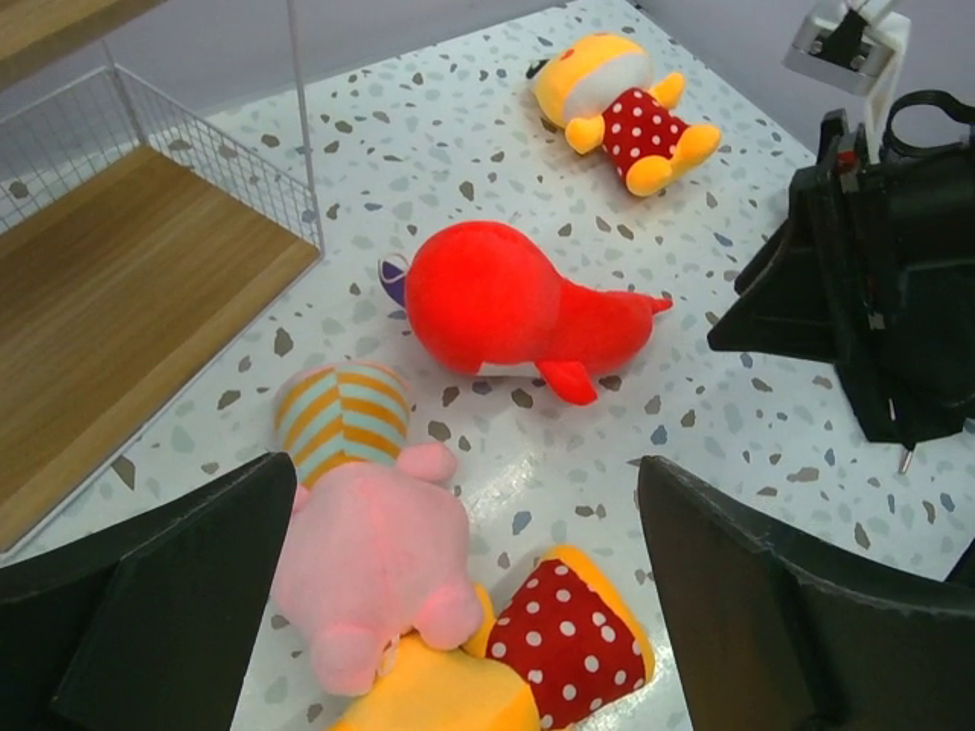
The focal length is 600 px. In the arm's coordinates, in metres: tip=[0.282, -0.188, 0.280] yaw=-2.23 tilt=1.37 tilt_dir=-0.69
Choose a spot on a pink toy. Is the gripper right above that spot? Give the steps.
Pink toy: pixel (374, 555)
Spot straight below the gripper: (425, 599)
Offset right in the picture ≈ -0.028 m
Offset up in the picture ≈ 0.019 m
Picture right, in the arm's axes = (cos(yaw), sin(yaw)) = (cos(-2.23), sin(-2.23)) = (-0.612, -0.790)
Picture up, in the arm's axes = (-sin(yaw), cos(yaw)) = (0.790, -0.612)
Move = offset right × picture right + offset up × picture up = -0.028 × (-0.612, -0.790) + 0.019 × (0.790, -0.612) = (0.032, 0.010) m
Goal = tip + move = (0.282, -0.188) + (0.032, 0.010) = (0.314, -0.178) m
Distance to move = √(0.032² + 0.010²) = 0.034 m
Lined up (within 0.02 m)? 0.034 ≥ 0.02, so no
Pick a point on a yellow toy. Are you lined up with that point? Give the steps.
Yellow toy: pixel (567, 651)
Spot straight below the gripper: (425, 599)
Offset right in the picture ≈ 0.077 m
Offset up in the picture ≈ -0.024 m
Picture right, in the arm's axes = (cos(yaw), sin(yaw)) = (cos(-2.23), sin(-2.23)) = (-0.612, -0.790)
Picture up, in the arm's axes = (-sin(yaw), cos(yaw)) = (0.790, -0.612)
Move = offset right × picture right + offset up × picture up = 0.077 × (-0.612, -0.790) + (-0.024) × (0.790, -0.612) = (-0.066, -0.046) m
Goal = tip + move = (0.282, -0.188) + (-0.066, -0.046) = (0.216, -0.234) m
Distance to move = √((-0.066)² + (-0.046)²) = 0.080 m
Lined up (within 0.02 m)? 0.080 ≥ 0.02, so no
